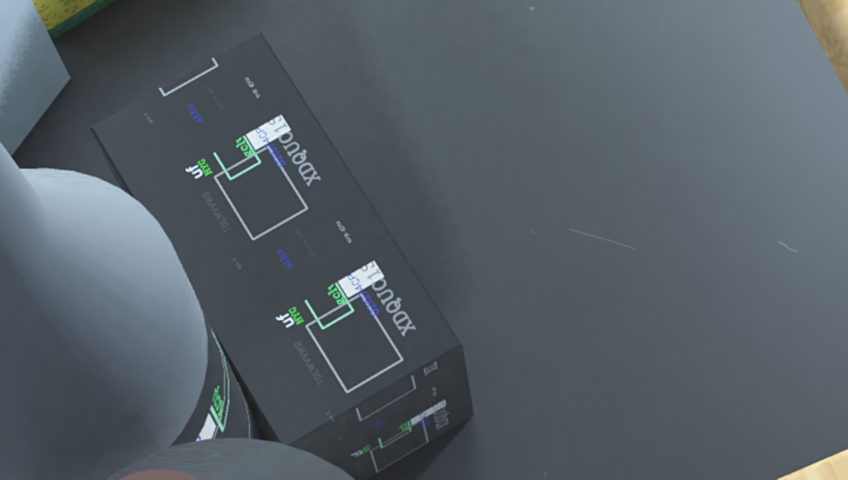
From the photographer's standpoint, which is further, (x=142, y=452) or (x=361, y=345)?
(x=361, y=345)

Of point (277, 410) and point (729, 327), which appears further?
point (729, 327)

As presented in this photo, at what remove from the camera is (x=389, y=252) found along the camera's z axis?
0.676m

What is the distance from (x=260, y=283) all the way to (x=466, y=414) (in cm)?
9.0

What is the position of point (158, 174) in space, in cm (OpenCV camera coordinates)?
(-8.1, -2.0, 69.1)

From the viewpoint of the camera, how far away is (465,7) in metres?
0.784

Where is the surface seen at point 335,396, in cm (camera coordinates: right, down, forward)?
(-2.6, 4.6, 66.1)

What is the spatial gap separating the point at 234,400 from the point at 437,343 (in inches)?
2.70

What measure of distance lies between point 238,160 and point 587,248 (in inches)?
5.03

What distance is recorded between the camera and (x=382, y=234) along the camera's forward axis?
679mm

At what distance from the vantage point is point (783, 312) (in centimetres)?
73.6

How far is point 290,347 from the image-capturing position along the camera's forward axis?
0.667 m

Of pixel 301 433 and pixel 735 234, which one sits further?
pixel 735 234

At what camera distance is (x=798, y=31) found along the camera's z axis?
2.533 feet

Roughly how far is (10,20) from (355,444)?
0.580 ft

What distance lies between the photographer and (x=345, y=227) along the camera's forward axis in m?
0.680

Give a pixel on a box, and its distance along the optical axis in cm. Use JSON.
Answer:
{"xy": [290, 263], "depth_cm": 67.7}

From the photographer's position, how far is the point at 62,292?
511 millimetres
